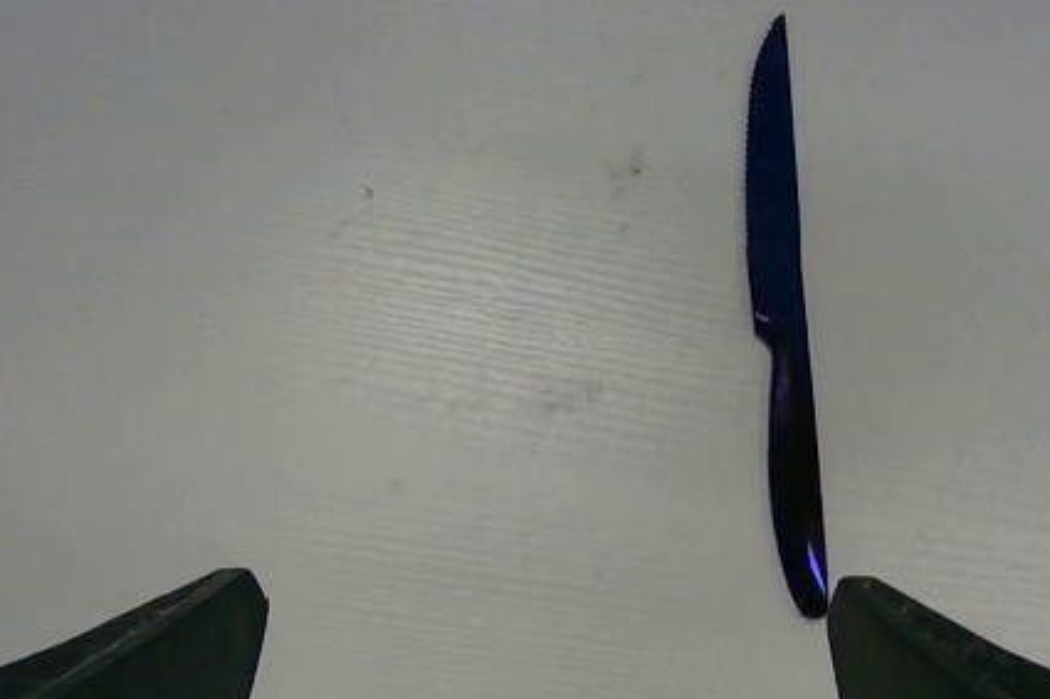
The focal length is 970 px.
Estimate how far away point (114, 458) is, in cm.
33.5
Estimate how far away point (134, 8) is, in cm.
34.9
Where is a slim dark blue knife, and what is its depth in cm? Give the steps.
Position in the image: (769, 146)
Edge pixels: (759, 52), (801, 611)
Size in pixels = √((801 − 759)² + (611 − 52)²) = 561 px
True size ≈ 19.9 cm
Depth = focal length × true size / size in pixels = 970 × 19.9 / 561 = 34.4 cm
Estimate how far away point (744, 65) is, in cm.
34.5
